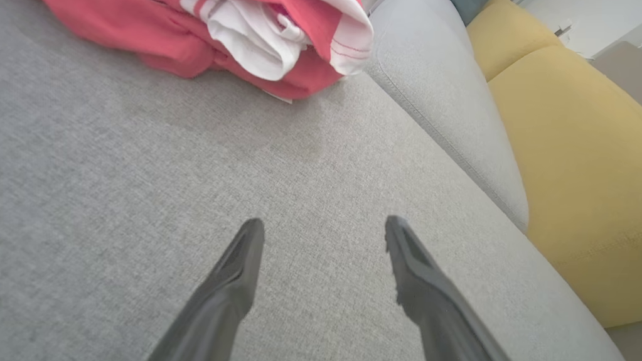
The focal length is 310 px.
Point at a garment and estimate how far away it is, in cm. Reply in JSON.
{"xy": [135, 19], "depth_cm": 14.8}
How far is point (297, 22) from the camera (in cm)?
16.1
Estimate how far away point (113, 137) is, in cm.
13.9
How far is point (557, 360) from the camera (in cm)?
30.0
